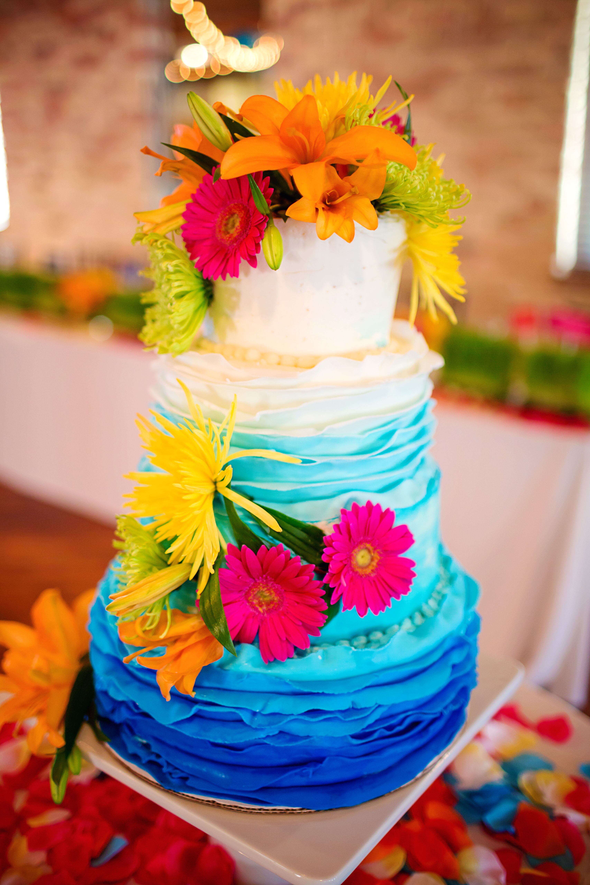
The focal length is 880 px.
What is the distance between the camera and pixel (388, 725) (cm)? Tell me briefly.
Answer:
The camera is 72.4 centimeters from pixel (388, 725).
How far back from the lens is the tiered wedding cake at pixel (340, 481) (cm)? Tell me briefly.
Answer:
It's 70.8 centimeters away.
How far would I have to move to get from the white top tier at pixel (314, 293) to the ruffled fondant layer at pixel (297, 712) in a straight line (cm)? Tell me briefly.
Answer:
It's about 33.5 centimeters.
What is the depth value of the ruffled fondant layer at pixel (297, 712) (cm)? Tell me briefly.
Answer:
Approximately 68.6 centimeters.
